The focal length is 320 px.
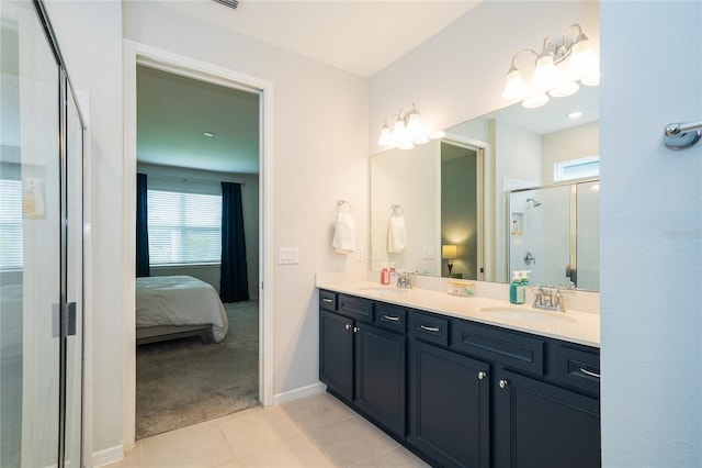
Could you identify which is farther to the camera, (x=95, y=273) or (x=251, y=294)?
(x=251, y=294)

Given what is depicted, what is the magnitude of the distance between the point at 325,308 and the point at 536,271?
1.55 metres

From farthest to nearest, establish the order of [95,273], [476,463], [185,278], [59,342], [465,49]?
[185,278], [465,49], [95,273], [476,463], [59,342]

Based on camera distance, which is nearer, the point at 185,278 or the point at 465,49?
the point at 465,49

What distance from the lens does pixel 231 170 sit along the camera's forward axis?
6.77m

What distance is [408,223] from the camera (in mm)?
2703

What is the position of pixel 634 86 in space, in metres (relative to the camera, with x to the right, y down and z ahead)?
(0.67, -0.35, 0.76)

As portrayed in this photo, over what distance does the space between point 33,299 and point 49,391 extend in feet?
1.25

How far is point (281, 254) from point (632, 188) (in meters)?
2.15

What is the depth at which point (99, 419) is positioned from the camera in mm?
1800

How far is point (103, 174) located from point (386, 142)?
196 centimetres

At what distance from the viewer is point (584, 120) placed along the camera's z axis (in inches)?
65.3

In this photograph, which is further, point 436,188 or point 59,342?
point 436,188

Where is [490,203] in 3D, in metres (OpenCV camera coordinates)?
(0.90, -0.19, 2.08)

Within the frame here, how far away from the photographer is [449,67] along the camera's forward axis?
229 centimetres

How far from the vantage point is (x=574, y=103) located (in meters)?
1.69

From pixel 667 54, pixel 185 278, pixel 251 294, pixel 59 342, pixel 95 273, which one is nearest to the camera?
pixel 667 54

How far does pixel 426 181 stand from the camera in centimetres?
258

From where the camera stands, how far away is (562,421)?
1.21m

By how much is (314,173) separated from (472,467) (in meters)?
2.17

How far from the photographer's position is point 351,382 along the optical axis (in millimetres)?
2314

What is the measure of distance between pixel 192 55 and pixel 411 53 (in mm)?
1614

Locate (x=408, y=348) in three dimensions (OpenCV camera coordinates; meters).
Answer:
(0.33, 0.66, 1.86)
